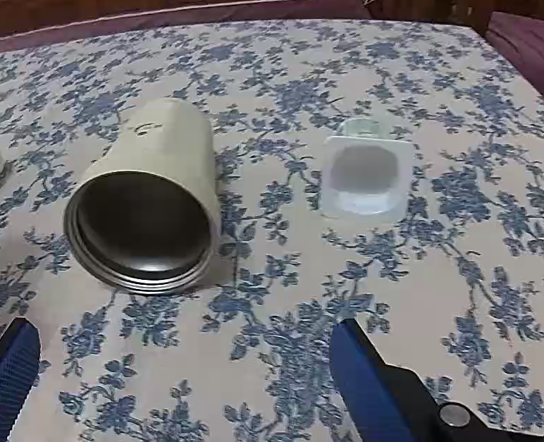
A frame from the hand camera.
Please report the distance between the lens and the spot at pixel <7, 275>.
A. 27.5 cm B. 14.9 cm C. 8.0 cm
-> A
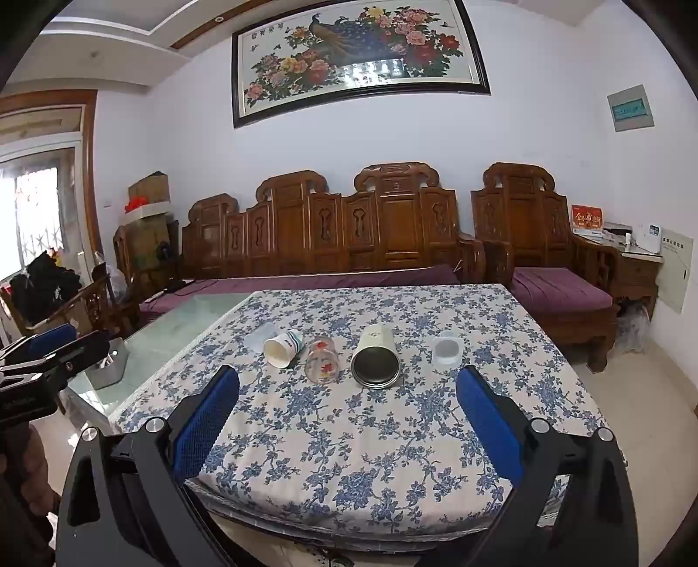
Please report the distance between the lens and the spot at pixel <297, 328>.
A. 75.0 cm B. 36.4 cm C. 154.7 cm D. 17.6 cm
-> A
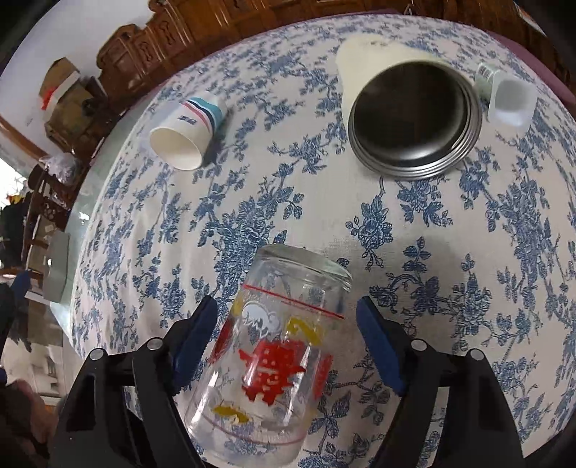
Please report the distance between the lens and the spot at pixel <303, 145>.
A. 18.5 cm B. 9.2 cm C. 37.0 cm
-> A
